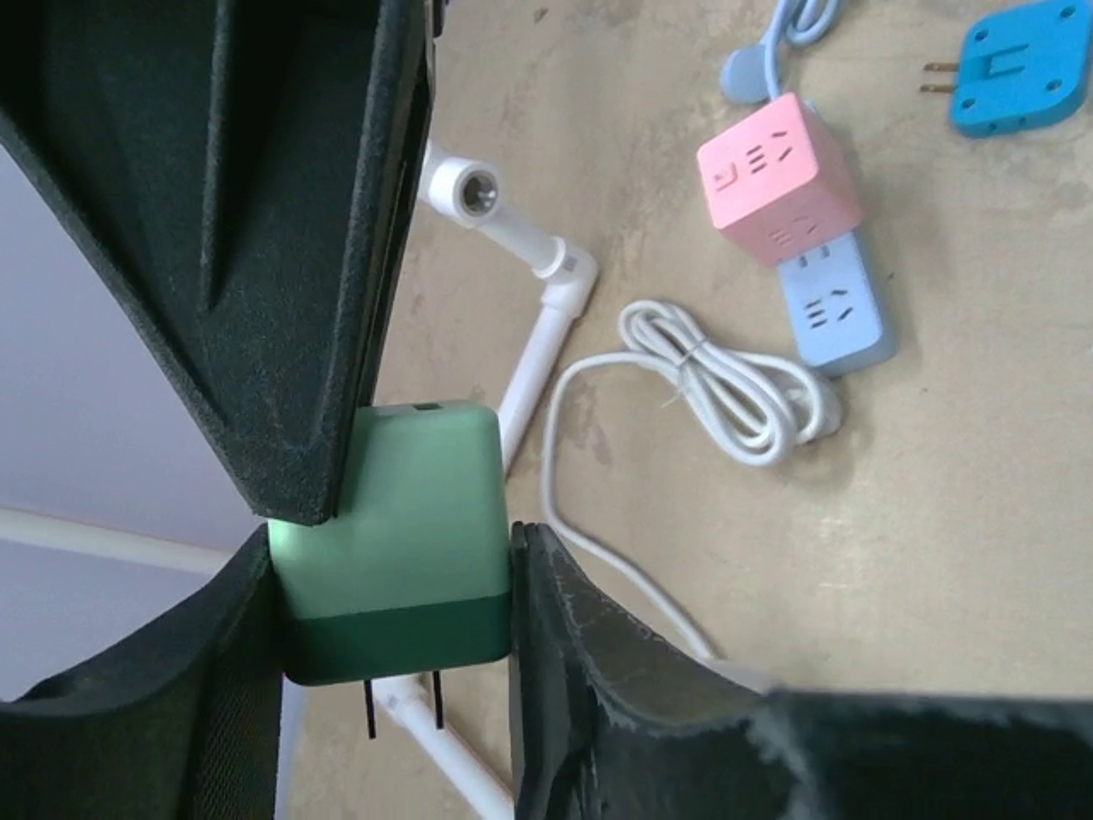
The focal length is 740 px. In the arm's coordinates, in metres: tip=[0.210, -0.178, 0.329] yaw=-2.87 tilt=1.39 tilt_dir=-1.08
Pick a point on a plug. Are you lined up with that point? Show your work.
Plug: pixel (847, 340)
Going straight down, the gripper lands at: (950, 663)
Error right in the picture ≈ 0.003 m
Error up in the picture ≈ 0.162 m
Picture right, in the arm's axes = (cos(yaw), sin(yaw)) = (cos(-2.87), sin(-2.87)) = (-0.963, -0.268)
Picture up, in the arm's axes = (-sin(yaw), cos(yaw)) = (0.268, -0.963)
Move = error right × picture right + error up × picture up = 0.003 × (-0.963, -0.268) + 0.162 × (0.268, -0.963) = (0.041, -0.157) m
Goal = tip + move = (0.210, -0.178) + (0.041, -0.157) = (0.251, -0.335) m
Distance to move = √(0.041² + (-0.157)²) = 0.162 m
Lined up (within 0.02 m)? 0.162 ≥ 0.02, so no
